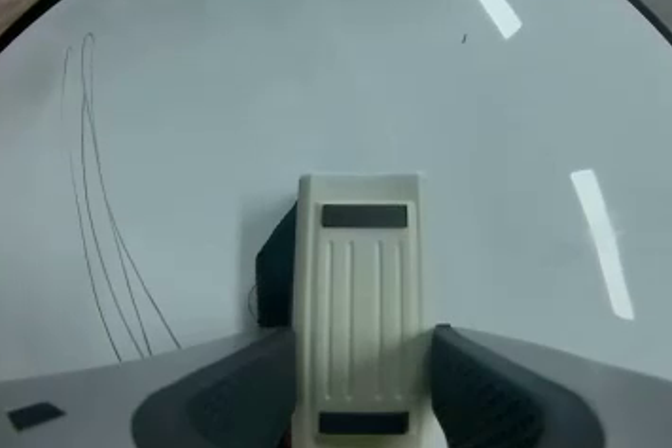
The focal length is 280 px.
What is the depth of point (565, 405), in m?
0.041
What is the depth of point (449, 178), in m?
0.133
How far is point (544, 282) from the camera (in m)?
0.114
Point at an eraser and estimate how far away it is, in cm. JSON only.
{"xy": [362, 297], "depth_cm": 9.5}
